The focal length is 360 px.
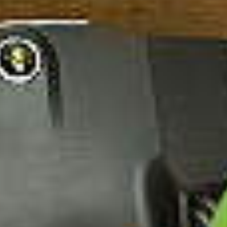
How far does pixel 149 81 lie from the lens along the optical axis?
48.7cm

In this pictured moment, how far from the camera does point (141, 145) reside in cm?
45.5

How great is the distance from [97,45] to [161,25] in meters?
0.211

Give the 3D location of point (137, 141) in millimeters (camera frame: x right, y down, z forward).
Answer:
(31, 35, 456)

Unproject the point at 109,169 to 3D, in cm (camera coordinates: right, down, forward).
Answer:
(-0.4, 6.8, 43.8)

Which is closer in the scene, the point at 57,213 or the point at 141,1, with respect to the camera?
the point at 57,213

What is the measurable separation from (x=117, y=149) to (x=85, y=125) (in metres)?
0.049

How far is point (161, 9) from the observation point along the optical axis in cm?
69.8

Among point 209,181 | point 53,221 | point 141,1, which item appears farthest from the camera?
point 141,1

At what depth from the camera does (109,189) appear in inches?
16.92

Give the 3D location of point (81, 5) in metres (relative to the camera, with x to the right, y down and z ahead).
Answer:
(-0.058, -0.200, 0.685)

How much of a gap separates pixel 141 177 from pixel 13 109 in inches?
6.77

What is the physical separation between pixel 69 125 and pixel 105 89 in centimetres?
6.7

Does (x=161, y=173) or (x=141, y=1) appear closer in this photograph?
(x=161, y=173)

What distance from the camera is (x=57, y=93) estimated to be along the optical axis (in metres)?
0.452

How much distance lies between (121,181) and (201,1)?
18.08 inches

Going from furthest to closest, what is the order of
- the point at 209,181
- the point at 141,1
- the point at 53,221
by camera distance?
the point at 141,1, the point at 209,181, the point at 53,221

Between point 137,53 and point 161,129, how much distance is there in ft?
0.362

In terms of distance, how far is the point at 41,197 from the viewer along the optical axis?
0.414 m

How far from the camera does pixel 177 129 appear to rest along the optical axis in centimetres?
51.2

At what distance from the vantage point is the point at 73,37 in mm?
479

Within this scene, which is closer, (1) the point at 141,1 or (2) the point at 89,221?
(2) the point at 89,221

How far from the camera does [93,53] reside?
47.9 centimetres
